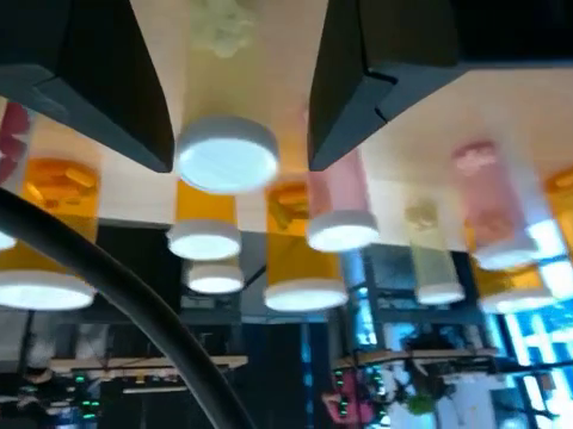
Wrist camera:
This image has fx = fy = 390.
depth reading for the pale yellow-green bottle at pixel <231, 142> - 99 mm
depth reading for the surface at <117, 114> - 75 mm
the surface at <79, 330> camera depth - 2484 mm
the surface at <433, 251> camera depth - 264 mm
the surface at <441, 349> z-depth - 3182 mm
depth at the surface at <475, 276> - 287 mm
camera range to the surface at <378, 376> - 3178 mm
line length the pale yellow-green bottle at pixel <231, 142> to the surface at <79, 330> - 2851 mm
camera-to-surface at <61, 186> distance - 187 mm
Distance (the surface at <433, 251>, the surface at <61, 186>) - 227 mm
